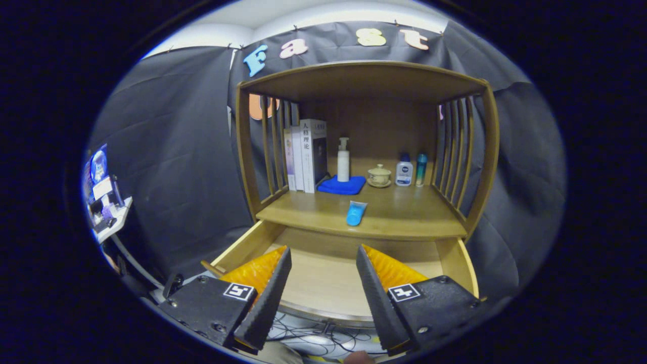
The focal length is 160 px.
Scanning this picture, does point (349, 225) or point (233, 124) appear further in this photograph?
point (233, 124)

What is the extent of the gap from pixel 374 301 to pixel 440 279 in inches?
1.63

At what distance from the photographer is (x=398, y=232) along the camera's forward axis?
0.30 meters

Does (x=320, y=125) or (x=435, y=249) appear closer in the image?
(x=435, y=249)

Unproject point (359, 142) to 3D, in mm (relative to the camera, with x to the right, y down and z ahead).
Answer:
(117, -180, 590)

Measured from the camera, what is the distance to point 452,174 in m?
0.38

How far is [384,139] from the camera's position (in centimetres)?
56.0

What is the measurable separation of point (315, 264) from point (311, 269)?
0.02 metres

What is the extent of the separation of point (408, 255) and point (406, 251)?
0.062 ft

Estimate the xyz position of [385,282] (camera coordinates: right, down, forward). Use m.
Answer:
(0.036, 0.070, 0.079)

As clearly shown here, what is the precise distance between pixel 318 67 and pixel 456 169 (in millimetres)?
446

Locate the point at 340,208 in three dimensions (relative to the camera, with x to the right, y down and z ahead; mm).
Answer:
(31, 74, 425)

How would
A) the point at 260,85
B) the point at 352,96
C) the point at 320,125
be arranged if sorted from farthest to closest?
the point at 320,125, the point at 352,96, the point at 260,85

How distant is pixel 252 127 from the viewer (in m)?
1.03

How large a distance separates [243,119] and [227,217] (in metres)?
1.06

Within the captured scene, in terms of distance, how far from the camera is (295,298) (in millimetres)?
254

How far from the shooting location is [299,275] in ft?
1.07

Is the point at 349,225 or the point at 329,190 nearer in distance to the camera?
the point at 349,225

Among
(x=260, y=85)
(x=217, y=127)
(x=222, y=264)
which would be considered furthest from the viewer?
(x=217, y=127)

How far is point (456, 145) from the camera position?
0.34 meters

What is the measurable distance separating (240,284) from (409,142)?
634 mm

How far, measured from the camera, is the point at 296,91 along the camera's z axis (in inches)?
15.50

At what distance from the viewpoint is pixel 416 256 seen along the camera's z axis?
347 millimetres
